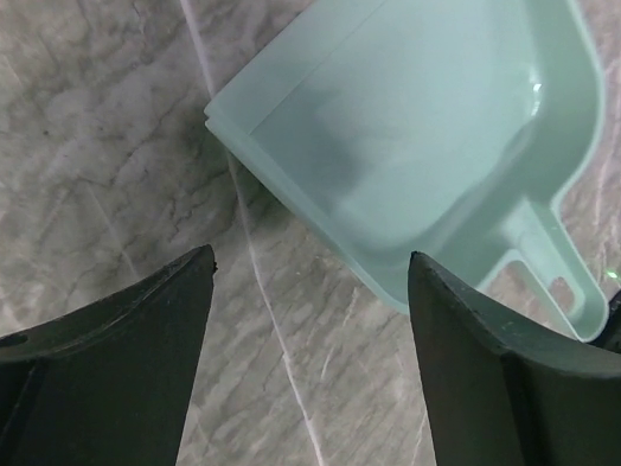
**Can the camera see the teal dustpan right now?**
Yes.

